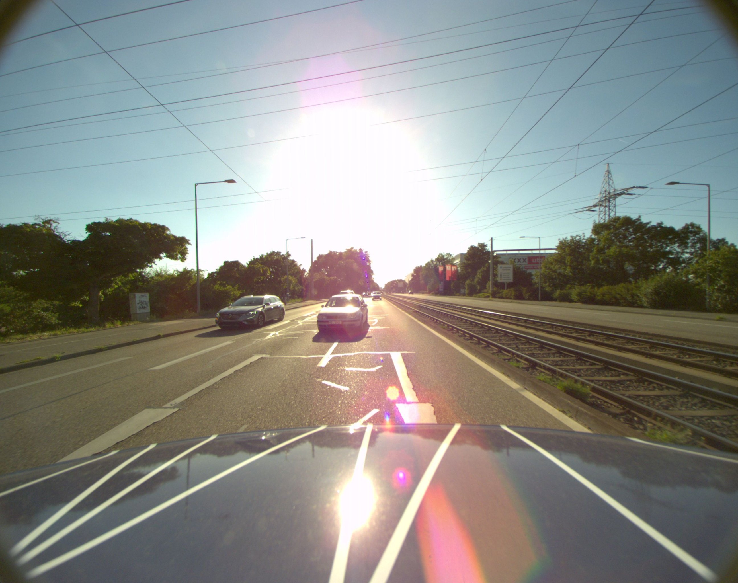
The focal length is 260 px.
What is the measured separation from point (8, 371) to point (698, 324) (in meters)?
24.9

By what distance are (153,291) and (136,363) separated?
1470 cm

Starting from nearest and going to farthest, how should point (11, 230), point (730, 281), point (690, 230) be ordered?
1. point (11, 230)
2. point (730, 281)
3. point (690, 230)

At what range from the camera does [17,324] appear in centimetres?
1079

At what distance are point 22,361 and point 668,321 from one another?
997 inches

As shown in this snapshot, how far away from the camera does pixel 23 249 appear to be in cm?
877

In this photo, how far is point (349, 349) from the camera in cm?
753

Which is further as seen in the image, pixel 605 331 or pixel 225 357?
pixel 605 331

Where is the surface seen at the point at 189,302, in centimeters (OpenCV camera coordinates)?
(-1391, 59, 1995)

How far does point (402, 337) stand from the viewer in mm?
9038

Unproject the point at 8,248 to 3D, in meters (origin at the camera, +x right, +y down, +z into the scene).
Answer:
(-11.41, -1.44, 8.17)

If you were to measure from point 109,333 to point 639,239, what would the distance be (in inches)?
1795

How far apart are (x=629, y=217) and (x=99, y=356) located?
4664 cm

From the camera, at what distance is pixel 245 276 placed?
73.3 feet

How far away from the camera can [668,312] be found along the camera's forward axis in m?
17.7

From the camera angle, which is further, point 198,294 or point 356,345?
point 198,294

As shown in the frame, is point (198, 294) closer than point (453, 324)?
No

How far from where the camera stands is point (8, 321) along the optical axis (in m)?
10.8

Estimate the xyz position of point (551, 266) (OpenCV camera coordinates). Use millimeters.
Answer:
(26954, -4109, 38667)

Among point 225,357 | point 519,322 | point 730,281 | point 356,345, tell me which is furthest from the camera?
point 730,281

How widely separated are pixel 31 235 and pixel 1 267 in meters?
1.25

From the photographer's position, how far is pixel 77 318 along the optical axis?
17.0m

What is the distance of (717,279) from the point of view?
638 inches
